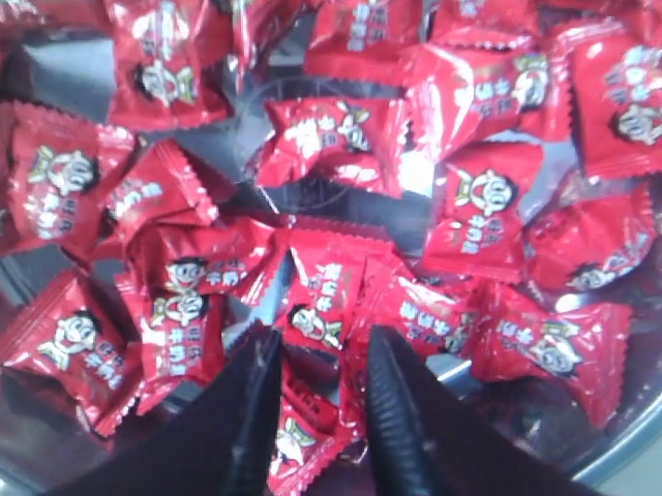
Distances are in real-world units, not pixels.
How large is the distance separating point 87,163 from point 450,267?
4.10 inches

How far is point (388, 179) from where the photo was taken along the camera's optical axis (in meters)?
0.132

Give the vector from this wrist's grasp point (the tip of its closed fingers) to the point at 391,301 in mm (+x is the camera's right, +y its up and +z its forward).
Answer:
(18, 11, 22)

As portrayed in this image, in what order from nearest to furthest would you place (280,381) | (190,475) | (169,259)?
(190,475) < (280,381) < (169,259)

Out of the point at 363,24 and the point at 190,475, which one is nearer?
the point at 190,475

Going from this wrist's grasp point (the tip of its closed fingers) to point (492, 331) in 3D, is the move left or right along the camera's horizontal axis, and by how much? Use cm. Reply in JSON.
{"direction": "right", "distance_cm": 4.7}

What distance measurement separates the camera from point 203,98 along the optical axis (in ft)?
0.431

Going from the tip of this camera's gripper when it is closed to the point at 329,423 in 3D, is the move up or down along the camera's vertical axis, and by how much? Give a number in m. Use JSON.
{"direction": "down", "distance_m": 0.026}

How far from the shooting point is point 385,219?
0.154 meters

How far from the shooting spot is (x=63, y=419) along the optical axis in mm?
146

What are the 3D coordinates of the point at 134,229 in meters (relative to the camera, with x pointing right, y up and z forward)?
(-0.049, -0.001, 0.129)

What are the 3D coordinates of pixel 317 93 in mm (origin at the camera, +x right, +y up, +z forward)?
(-3, 36, 140)

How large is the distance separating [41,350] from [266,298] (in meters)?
0.063

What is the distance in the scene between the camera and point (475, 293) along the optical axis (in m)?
0.146

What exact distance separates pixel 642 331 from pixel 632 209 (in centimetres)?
3.2

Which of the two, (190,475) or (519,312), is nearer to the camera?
(190,475)

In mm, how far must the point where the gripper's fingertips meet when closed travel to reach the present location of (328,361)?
34

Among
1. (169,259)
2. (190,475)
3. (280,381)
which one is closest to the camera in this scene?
(190,475)

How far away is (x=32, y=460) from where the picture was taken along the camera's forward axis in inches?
5.24

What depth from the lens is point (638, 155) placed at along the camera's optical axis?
0.134 m

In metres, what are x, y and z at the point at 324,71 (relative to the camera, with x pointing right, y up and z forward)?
(-0.001, 0.041, 0.137)

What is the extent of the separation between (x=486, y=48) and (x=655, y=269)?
75mm

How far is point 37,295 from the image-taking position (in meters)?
0.150

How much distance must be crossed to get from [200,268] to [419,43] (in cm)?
8.2

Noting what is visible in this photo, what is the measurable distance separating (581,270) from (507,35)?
63mm

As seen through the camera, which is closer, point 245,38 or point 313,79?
point 245,38

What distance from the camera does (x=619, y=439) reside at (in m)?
0.128
